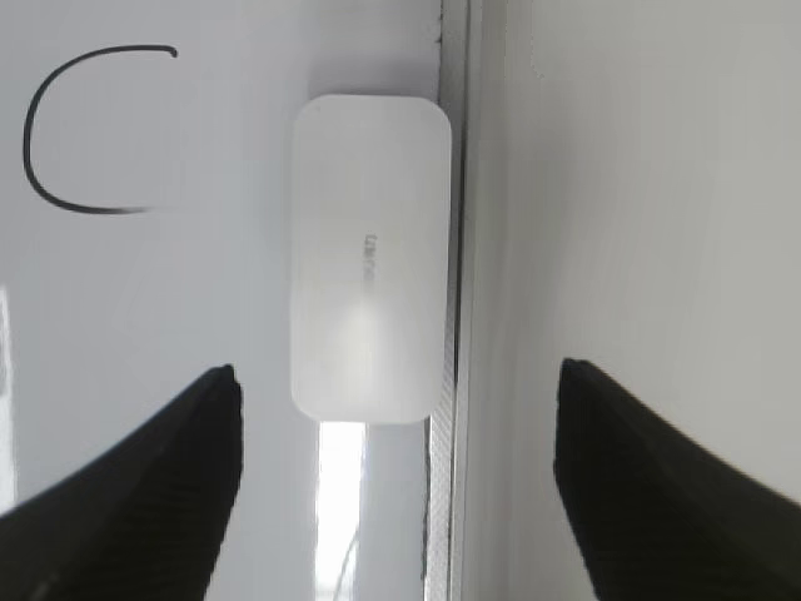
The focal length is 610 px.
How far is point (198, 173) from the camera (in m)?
0.26
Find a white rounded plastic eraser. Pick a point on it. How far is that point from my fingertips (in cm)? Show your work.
Where the fingertips would meet: pixel (397, 406), depth ~ 12.1 cm
White rounded plastic eraser: pixel (371, 155), depth ~ 24.1 cm
Forward = object depth - fingertip depth = 24.1 - 12.1 = 12.0 cm
Right of the fingertips ~ -1.1 cm
Down from the fingertips ~ -7.3 cm
Distance = sqrt(forward**2 + right**2 + down**2) = sqrt(12.0**2 + (-1.1)**2 + (-7.3)**2) = 14.1 cm
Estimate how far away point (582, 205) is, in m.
0.27
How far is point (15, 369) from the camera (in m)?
0.27
